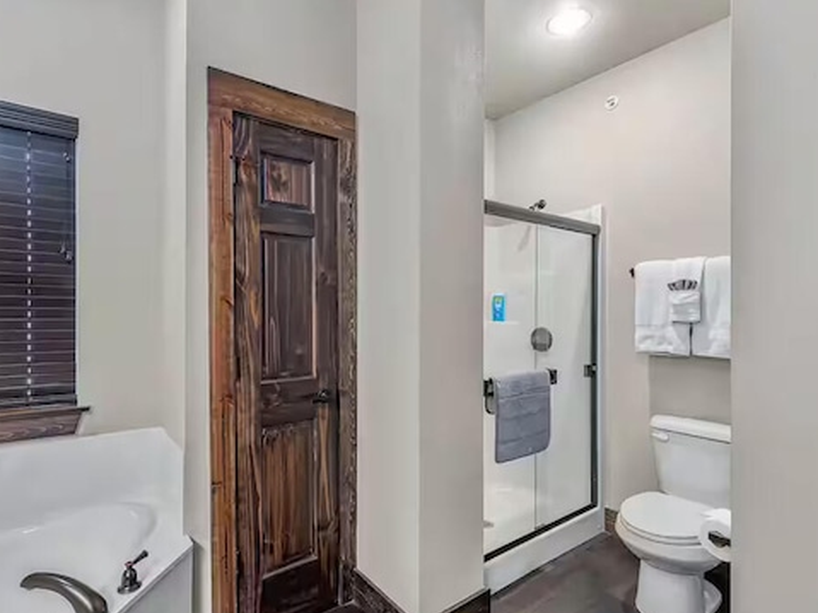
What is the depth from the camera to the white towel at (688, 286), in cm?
218.6
